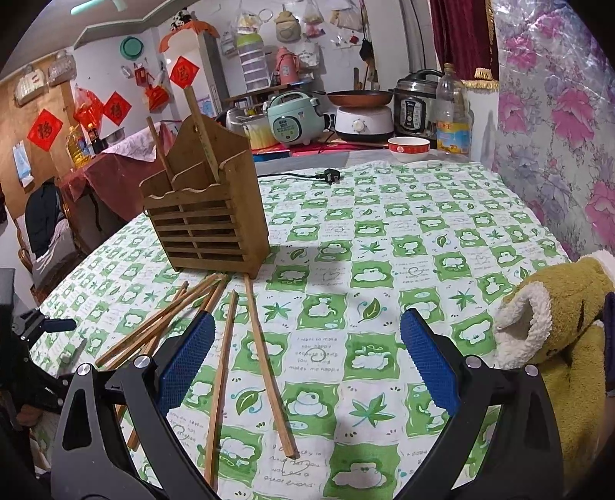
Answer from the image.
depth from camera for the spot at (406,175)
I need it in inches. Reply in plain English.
The z-distance from the camera to the spot at (406,175) is 18.7 inches.

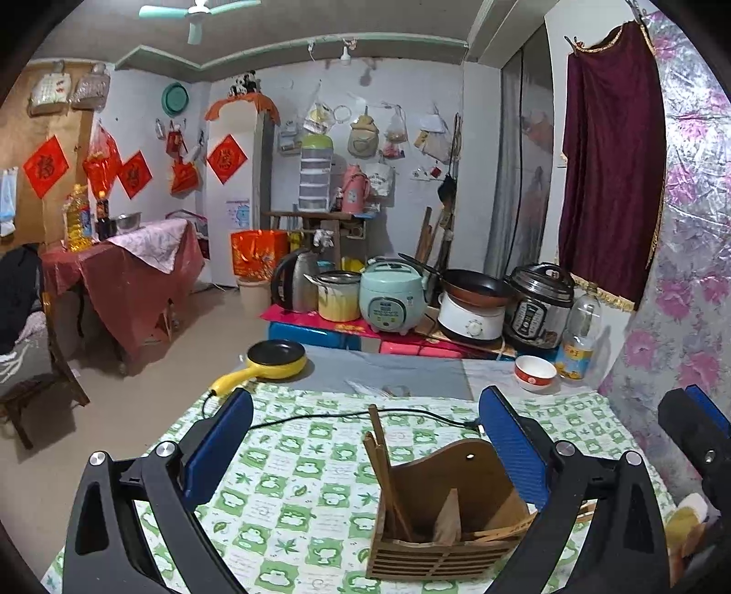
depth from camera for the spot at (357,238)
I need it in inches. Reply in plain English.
The z-distance from the camera to the spot at (357,238) is 81.0 inches.

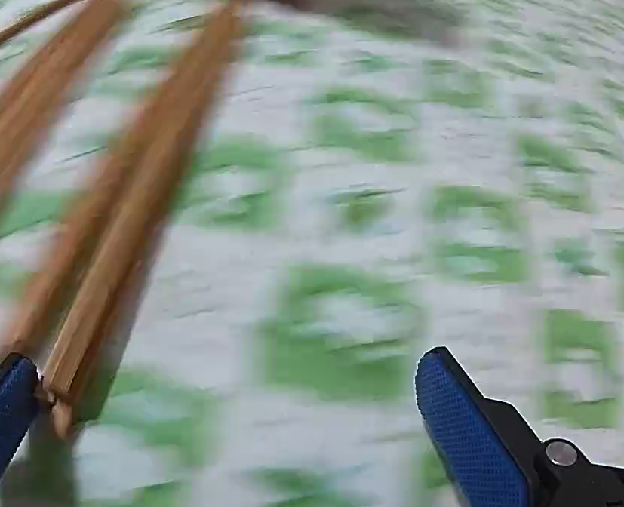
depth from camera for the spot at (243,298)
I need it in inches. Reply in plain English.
The z-distance from the camera to the spot at (243,298) is 5.4 inches.

